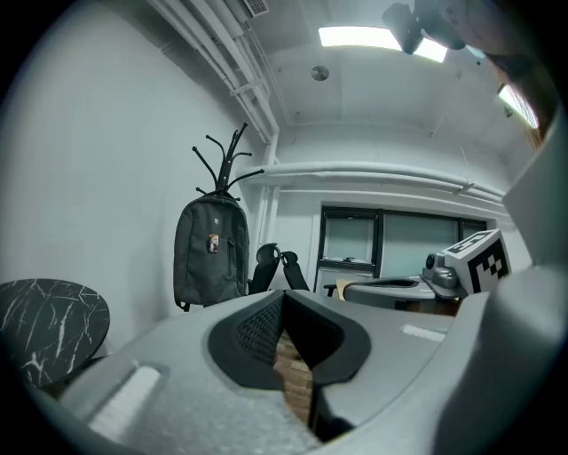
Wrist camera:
am i right that the point at <278, 142> is further from camera than the backpack located at <210, 251>
Return a boolean.
True

How much further from the lens than the point at <186, 227> is the point at <292, 131>?
Approximately 4.9 ft

How far is the point at <261, 226> from where the picture was taken?
Approximately 6.1 ft

